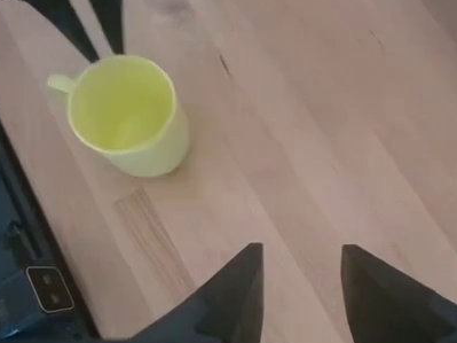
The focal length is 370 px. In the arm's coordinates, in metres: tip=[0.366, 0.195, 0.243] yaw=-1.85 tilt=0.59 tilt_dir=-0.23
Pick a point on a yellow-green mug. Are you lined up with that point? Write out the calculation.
Yellow-green mug: at (127, 119)
Going straight down, the gripper lands at: (296, 279)
Error right in the picture ≈ -0.167 m
Error up in the picture ≈ 0.154 m
Picture right, in the arm's axes = (cos(yaw), sin(yaw)) = (cos(-1.85), sin(-1.85)) = (-0.276, -0.961)
Picture up, in the arm's axes = (-sin(yaw), cos(yaw)) = (0.961, -0.276)
Move = error right × picture right + error up × picture up = -0.167 × (-0.276, -0.961) + 0.154 × (0.961, -0.276) = (0.194, 0.118) m
Target = tip + move = (0.366, 0.195) + (0.194, 0.118) = (0.560, 0.313) m
Length of the move = √(0.194² + 0.118²) = 0.227 m
Lined up (within 0.02 m)? 0.227 ≥ 0.02, so no
